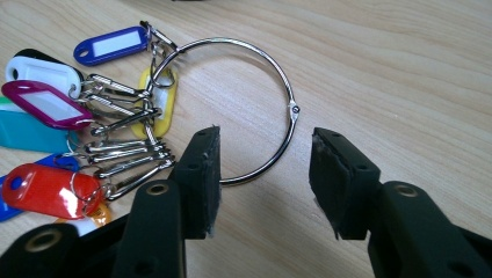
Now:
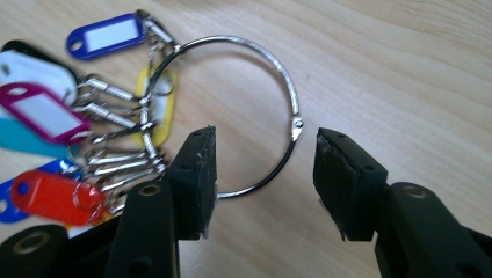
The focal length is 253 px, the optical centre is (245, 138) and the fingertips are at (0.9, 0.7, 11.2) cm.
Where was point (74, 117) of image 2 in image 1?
[77, 108]
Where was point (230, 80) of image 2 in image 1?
[228, 77]
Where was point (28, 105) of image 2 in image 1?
[32, 98]
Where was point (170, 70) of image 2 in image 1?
[170, 69]
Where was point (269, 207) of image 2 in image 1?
[272, 194]
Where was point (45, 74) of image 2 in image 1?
[52, 73]
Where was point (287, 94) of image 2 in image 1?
[282, 86]
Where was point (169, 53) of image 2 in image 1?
[171, 54]
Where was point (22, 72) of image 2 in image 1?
[29, 74]
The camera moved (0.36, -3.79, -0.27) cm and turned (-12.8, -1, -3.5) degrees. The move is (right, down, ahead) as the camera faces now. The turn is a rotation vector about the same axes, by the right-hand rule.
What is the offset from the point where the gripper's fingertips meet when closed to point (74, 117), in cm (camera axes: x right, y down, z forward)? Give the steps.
Same point in image 1: (77, 108)
Lens distortion: small
Without the rotation = (77, 108) rotated by (12.8, 1, 3.5) degrees = (78, 38)
Parallax in y = 38 - 117 = -79 px
Pixels from centre = 38 - 138 = -100 px
Depth = (focal length × move down - pixels from centre × move ahead) / parallax = (253 × (-3.79) - (-100) × (-0.27)) / (-79) = (-958.87 - 27) / (-79) = -985.87 / (-79) = 12.5 cm
Right of the camera = (x - centre x) × depth / focal length = (74 - 245) × 12.5 / 253 = -8.4 cm
Down from the camera = (y - centre y) × depth / focal length = (117 - 138) × 12.5 / 253 = -1.0 cm
From the fingertips = (right, down, depth) - fingertips = (-8.4, -1.0, 12.5) - (0.9, 0.7, 11.2) = (-9.3, -1.7, 1.3) cm
Is that point where the fingertips would close? no
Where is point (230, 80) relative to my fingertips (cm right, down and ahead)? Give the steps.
Same point in image 1: (228, 77)
Lens distortion: small
Without the rotation = (228, 77) rotated by (12.8, 1, 3.5) degrees = (237, 12)
Parallax in y = 12 - 80 = -68 px
Pixels from centre = 12 - 138 = -126 px
Depth = (focal length × move down - pixels from centre × move ahead) / parallax = (253 × (-3.79) - (-126) × (-0.27)) / (-68) = (-958.87 - 34.02) / (-68) = -992.89 / (-68) = 14.6 cm
Right of the camera = (x - centre x) × depth / focal length = (230 - 245) × 14.6 / 253 = -0.9 cm
Down from the camera = (y - centre y) × depth / focal length = (80 - 138) × 14.6 / 253 = -3.3 cm
From the fingertips = (right, down, depth) - fingertips = (-0.9, -3.3, 14.6) - (0.9, 0.7, 11.2) = (-1.8, -4.0, 3.4) cm
Is that point where the fingertips would close? no
